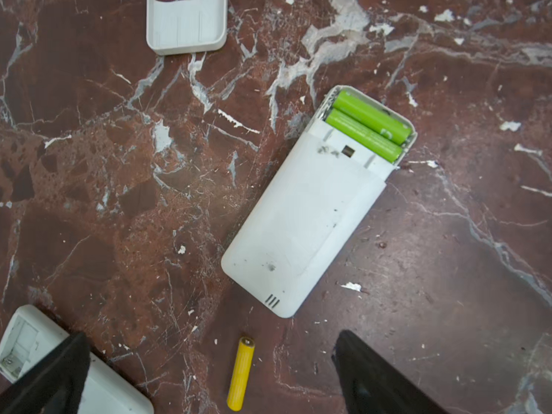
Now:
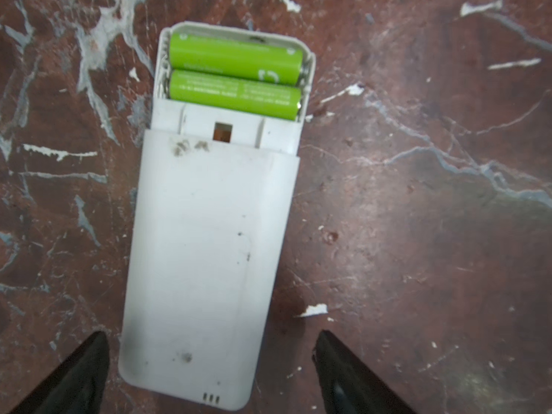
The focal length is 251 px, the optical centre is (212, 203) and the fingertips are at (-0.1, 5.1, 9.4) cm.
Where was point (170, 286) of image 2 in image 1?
[280, 220]
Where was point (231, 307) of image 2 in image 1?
[311, 249]
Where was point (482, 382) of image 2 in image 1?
[447, 388]
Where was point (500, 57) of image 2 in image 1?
[531, 183]
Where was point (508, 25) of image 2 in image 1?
[541, 167]
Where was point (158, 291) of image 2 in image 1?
[271, 220]
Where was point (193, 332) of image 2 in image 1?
[282, 254]
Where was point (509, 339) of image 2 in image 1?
[476, 365]
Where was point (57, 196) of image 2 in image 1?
[223, 146]
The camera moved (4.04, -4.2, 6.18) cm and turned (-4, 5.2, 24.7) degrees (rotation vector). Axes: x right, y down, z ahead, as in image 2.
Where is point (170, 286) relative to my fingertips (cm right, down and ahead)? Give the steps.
Same point in image 1: (280, 220)
Lens distortion: small
Without the rotation = (280, 220) rotated by (4, -5.2, -24.7) degrees = (254, 178)
Shift in y = 178 - 286 = -108 px
Pixels from centre = 178 - 203 = -25 px
Depth = (focal length * move down - pixels from centre * move ahead) / shift = (251 * (-4.2) - (-25) * 6.18) / (-108) = (-1054.2 - (-154.5)) / (-108) = -899.7 / (-108) = 8.3 cm
Right of the camera = (x - centre x) * depth / focal length = (170 - 212) * 8.3 / 251 = -1.4 cm
Down from the camera = (y - centre y) * depth / focal length = (286 - 203) * 8.3 / 251 = 2.7 cm
Offset = (right, down, depth) - fingertips = (-1.4, 2.7, 8.3) - (-0.1, 5.1, 9.4) = (-1.3, -2.4, -1.1) cm
Is that point where the fingertips would close? no
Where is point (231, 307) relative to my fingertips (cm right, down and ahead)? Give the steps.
Same point in image 1: (311, 249)
Lens distortion: small
Without the rotation = (311, 249) rotated by (4, -5.2, -24.7) degrees = (292, 191)
Shift in y = 191 - 307 = -116 px
Pixels from centre = 191 - 203 = -12 px
Depth = (focal length * move down - pixels from centre * move ahead) / shift = (251 * (-4.2) - (-12) * 6.18) / (-116) = (-1054.2 - (-74.16)) / (-116) = -980.04 / (-116) = 8.4 cm
Right of the camera ≈ 0.6 cm
Down from the camera ≈ 3.3 cm
Offset = (right, down, depth) - fingertips = (0.6, 3.3, 8.4) - (-0.1, 5.1, 9.4) = (0.7, -1.8, -1.0) cm
Is that point where the fingertips would close? no
